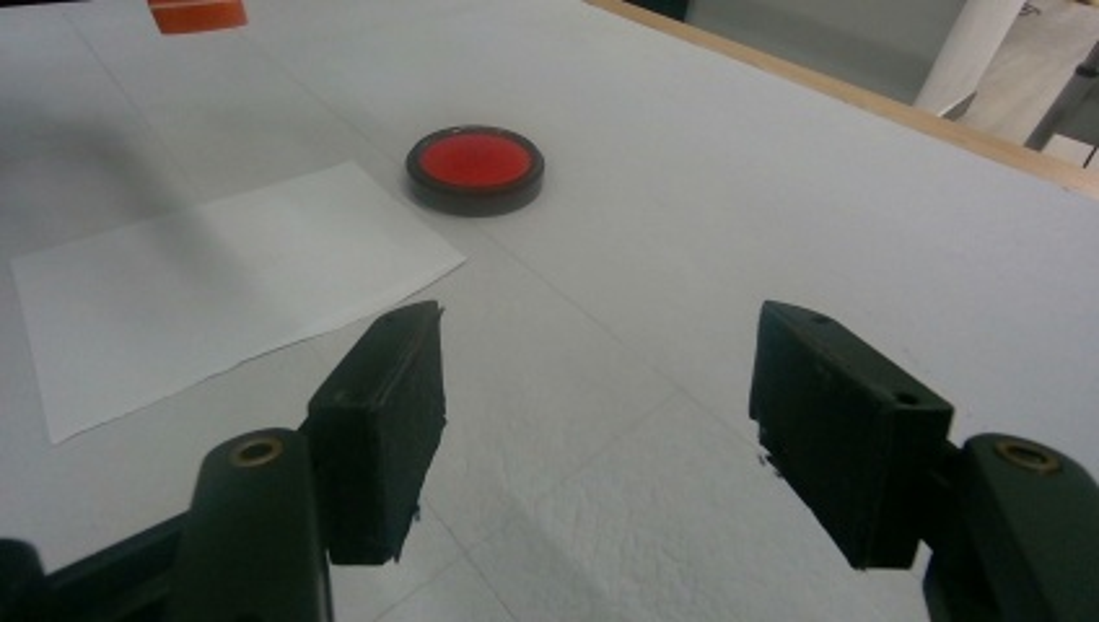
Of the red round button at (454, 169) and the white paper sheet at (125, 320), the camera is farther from the red round button.
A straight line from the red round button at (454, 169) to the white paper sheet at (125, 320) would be 14.9 centimetres long.
